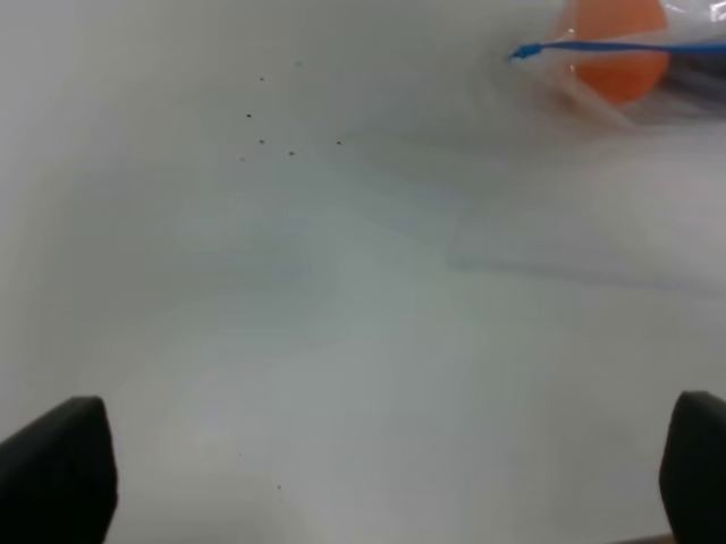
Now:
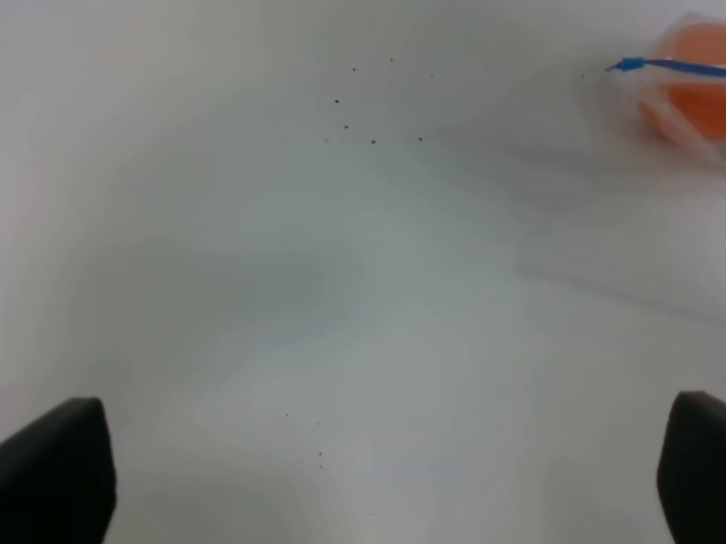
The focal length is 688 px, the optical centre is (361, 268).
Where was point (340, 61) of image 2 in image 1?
[243, 70]
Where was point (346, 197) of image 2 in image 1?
[266, 213]
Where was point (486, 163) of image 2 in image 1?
[403, 160]
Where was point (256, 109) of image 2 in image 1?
[162, 131]
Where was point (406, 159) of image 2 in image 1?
[323, 165]
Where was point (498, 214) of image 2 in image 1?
[421, 211]
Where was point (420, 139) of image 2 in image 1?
[334, 143]
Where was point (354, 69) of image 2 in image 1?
[258, 77]
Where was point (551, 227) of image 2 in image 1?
[475, 217]
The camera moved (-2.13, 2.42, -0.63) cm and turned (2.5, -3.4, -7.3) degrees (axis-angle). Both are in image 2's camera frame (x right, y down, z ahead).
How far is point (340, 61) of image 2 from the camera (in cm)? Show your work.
Match in image 1: (243, 70)
Lens distortion: small
Corrected for the turn = (243, 70) rotated by (-2.5, 3.4, 7.3) degrees = (309, 93)
Disparity in y = 93 - 61 = 32 px
Pixels from centre = 93 - 268 = -175 px
Depth = (focal length * move down - pixels from centre * move ahead) / disparity = (688 * 2.42 - (-175) * (-0.63)) / 32 = (1664.96 - 110.25) / 32 = 1554.71 / 32 = 48.6 cm
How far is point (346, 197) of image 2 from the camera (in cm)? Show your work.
Match in image 1: (266, 213)
Lens distortion: small
Corrected for the turn = (266, 213) rotated by (-2.5, 3.4, 7.3) degrees = (313, 234)
Disparity in y = 234 - 197 = 37 px
Pixels from centre = 234 - 268 = -34 px
Depth = (focal length * move down - pixels from centre * move ahead) / disparity = (688 * 2.42 - (-34) * (-0.63)) / 37 = (1664.96 - 21.42) / 37 = 1643.54 / 37 = 44.4 cm
